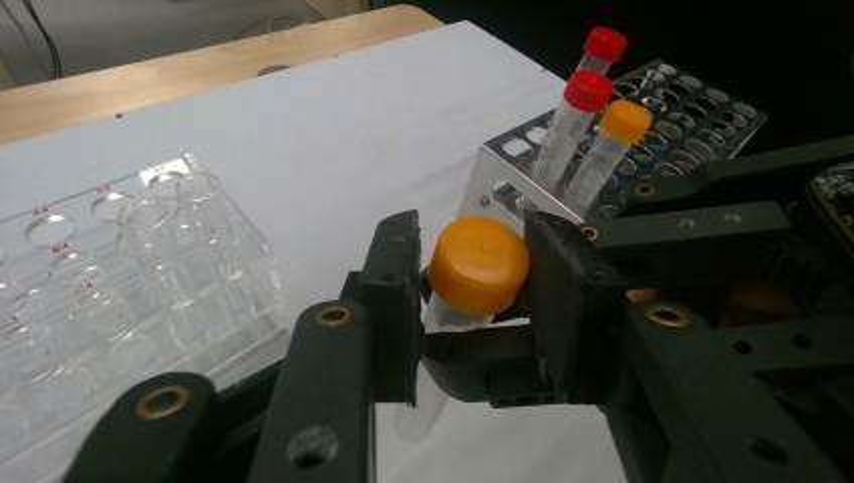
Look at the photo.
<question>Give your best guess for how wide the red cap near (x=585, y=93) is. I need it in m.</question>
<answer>0.021</answer>
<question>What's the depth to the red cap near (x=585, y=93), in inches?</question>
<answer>8.1</answer>
